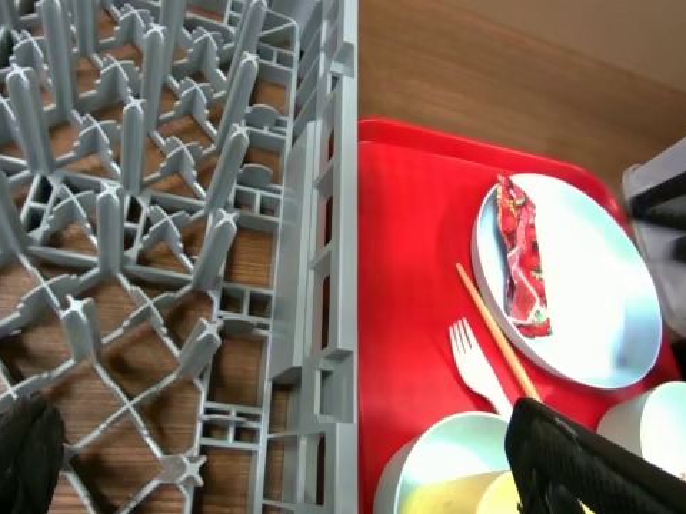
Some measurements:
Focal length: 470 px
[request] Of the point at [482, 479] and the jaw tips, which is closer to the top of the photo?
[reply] the jaw tips
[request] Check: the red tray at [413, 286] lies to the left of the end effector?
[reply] nope
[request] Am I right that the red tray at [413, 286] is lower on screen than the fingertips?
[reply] nope
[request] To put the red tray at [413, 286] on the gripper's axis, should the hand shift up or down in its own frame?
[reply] down
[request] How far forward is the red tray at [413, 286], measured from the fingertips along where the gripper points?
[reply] approximately 22.7 cm
